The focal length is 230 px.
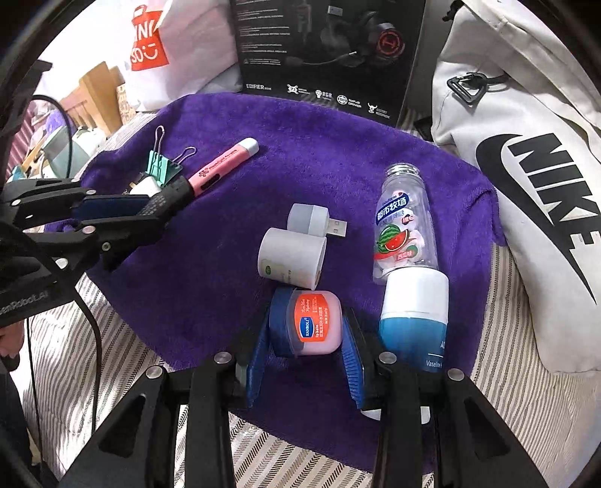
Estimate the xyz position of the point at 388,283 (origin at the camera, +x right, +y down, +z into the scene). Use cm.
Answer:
(4.3, 1.4, 11.3)

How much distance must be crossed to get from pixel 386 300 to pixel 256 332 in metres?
0.06

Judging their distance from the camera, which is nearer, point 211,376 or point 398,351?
point 211,376

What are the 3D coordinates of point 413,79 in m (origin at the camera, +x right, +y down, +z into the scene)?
(0.106, -0.173, 0.159)

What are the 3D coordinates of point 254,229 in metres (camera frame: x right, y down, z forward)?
(-0.034, -0.018, 0.153)

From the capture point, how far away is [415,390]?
0.189ft

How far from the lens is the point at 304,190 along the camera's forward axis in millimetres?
167

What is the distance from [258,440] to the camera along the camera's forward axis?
0.320 ft

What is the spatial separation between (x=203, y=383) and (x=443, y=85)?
26.6 cm

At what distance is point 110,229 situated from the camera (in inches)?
3.53

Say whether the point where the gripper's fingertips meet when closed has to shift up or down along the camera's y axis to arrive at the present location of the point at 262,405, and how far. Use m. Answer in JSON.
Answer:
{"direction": "down", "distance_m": 0.039}

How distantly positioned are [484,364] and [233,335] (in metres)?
0.17

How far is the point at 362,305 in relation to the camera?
5.06 inches

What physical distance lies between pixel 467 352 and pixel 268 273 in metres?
0.11

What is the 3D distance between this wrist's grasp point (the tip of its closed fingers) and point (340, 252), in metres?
0.05

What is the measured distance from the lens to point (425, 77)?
0.16m

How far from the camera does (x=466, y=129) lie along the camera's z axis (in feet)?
0.45

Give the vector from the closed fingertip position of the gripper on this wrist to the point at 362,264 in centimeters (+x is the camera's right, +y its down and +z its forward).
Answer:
(3.4, -3.1, 1.0)

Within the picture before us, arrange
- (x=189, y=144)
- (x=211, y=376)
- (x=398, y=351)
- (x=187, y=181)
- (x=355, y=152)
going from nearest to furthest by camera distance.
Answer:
(x=211, y=376) < (x=398, y=351) < (x=187, y=181) < (x=355, y=152) < (x=189, y=144)

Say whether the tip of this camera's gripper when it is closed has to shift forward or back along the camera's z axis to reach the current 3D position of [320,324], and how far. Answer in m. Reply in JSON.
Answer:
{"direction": "back", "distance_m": 0.025}

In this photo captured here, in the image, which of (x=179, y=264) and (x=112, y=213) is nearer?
(x=112, y=213)

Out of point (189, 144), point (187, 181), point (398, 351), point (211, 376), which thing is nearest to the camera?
point (211, 376)

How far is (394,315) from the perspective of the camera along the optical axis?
0.10 m

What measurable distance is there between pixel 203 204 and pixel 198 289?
6.8cm

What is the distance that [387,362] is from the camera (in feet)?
0.24

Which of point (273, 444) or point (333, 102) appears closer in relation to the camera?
point (273, 444)
